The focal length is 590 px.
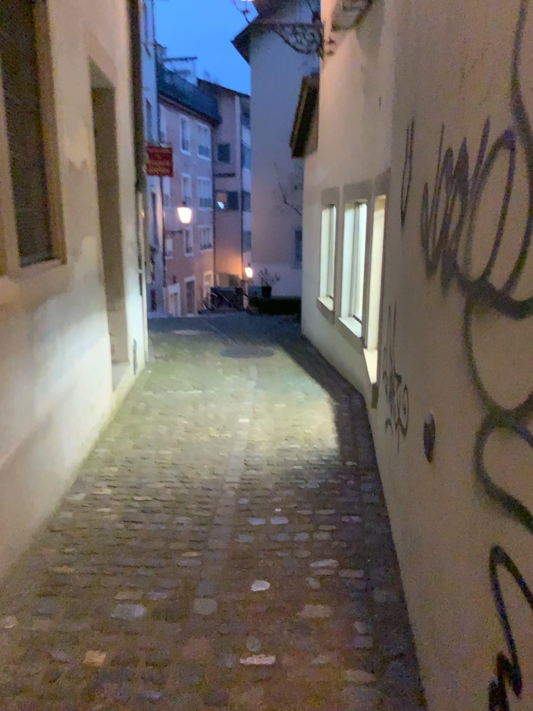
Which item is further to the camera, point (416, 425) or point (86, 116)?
point (86, 116)

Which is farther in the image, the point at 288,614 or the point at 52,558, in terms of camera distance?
the point at 52,558

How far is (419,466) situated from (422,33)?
4.85 ft

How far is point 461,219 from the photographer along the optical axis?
1360 mm

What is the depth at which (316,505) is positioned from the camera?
2.84 metres

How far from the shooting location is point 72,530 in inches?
101

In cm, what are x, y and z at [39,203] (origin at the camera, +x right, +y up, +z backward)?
(-104, 66, -269)

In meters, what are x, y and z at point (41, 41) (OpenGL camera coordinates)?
(-1.04, 1.42, -2.73)

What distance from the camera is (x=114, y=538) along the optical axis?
2.51 metres

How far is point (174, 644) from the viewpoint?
183cm

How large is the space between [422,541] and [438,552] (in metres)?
0.27

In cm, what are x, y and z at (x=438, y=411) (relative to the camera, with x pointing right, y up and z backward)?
(45, -17, -154)

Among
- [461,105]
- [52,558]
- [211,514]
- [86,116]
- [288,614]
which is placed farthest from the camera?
[86,116]

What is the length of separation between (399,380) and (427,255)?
734 millimetres

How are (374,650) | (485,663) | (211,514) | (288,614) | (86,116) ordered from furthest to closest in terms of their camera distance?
(86,116), (211,514), (288,614), (374,650), (485,663)

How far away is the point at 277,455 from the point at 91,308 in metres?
1.53

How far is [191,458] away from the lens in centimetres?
352

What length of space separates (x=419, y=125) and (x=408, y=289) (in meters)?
0.59

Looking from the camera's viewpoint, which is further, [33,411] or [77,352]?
[77,352]

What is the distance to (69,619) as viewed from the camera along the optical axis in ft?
6.40

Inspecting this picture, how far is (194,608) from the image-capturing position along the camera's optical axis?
202cm

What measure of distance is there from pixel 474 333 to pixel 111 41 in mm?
4438

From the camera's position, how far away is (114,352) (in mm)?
4562
